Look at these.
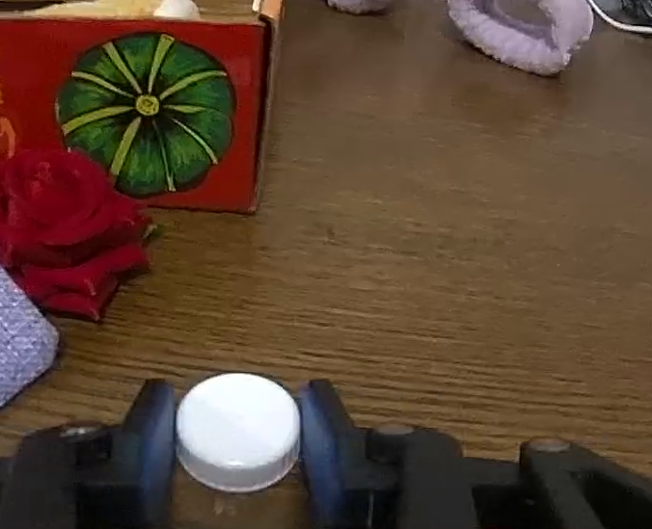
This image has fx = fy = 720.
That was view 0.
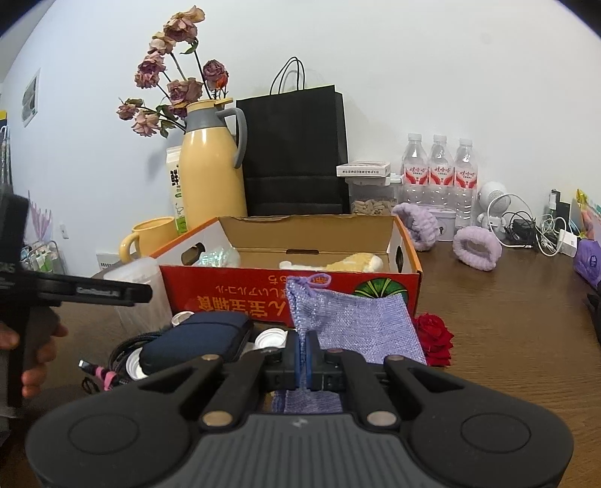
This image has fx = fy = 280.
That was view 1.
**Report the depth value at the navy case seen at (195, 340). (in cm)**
19.4

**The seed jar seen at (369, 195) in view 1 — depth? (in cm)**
55.1

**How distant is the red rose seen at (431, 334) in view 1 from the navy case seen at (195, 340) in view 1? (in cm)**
20.0

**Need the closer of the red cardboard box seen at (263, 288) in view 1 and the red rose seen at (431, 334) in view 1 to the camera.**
red rose

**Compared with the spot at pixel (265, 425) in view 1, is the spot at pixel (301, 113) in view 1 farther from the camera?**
Yep.

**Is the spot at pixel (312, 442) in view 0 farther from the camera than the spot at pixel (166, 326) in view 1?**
Nope.

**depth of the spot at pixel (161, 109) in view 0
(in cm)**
21.9

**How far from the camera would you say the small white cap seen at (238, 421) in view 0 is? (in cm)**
12.0

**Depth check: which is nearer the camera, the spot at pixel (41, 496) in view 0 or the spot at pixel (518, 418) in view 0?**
spot at pixel (41, 496) in view 0

